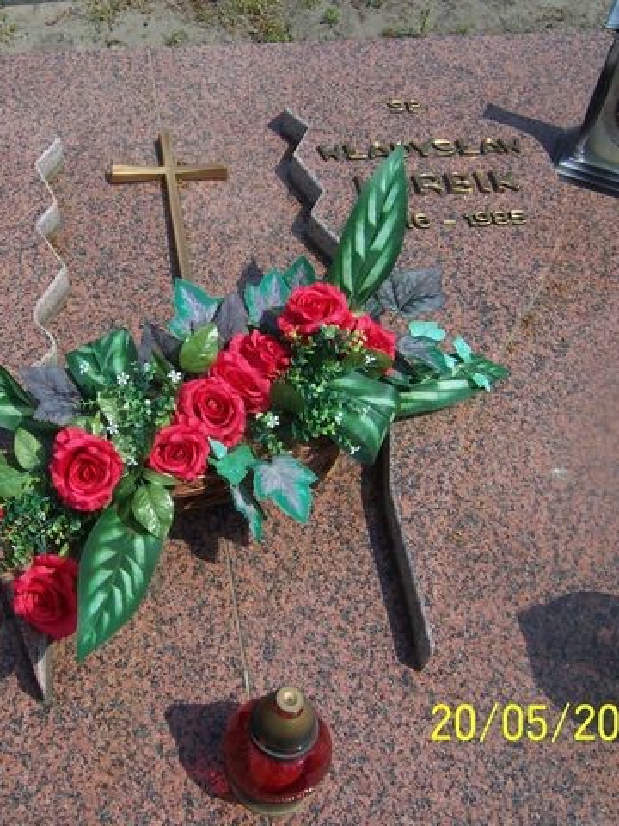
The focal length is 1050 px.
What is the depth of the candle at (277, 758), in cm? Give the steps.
Edge pixels: (281, 686), (281, 815)
Actual size ≈ 11.8 cm
Size in pixels = 815 − 686 = 129 px
Depth = focal length × actual size ÷ size in pixels = 1050 × 11.8 ÷ 129 = 96.0 cm
